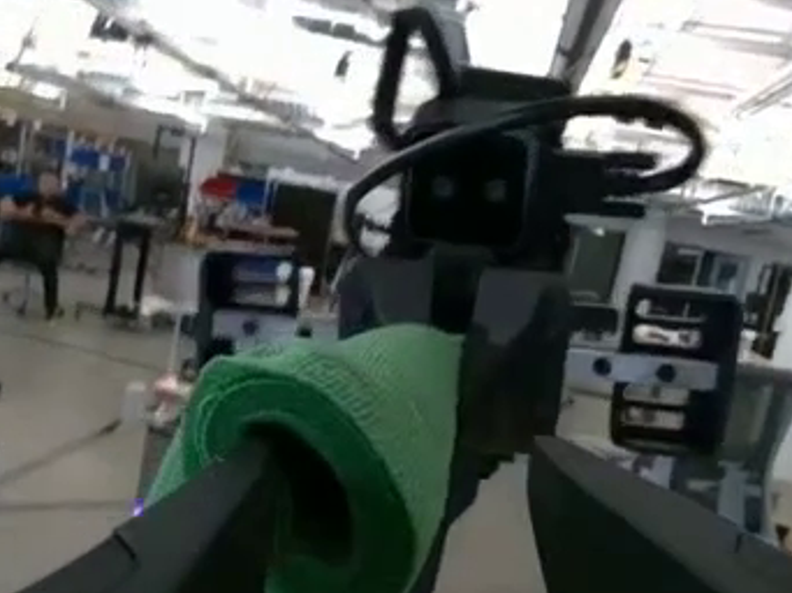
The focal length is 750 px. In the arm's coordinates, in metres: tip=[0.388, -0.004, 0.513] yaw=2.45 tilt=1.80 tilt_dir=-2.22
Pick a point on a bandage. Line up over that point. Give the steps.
Bandage: at (330, 457)
Where the gripper would land: (402, 477)
Offset right in the picture ~ -0.011 m
Offset up in the picture ~ -0.004 m
Picture right, in the arm's axes = (cos(yaw), sin(yaw)) = (cos(2.45), sin(2.45)) = (-0.770, 0.638)
Picture up, in the arm's axes = (-sin(yaw), cos(yaw)) = (-0.638, -0.770)
Move = offset right * picture right + offset up * picture up = -0.011 * (-0.770, 0.638) + (-0.004) * (-0.638, -0.770) = (0.011, -0.004) m
Goal = tip + move = (0.388, -0.004) + (0.011, -0.004) = (0.399, -0.008) m
Length of the move = sqrt(0.011**2 + (-0.004)**2) = 0.012 m
Lined up already (within 0.02 m)? 0.012 < 0.02, so yes
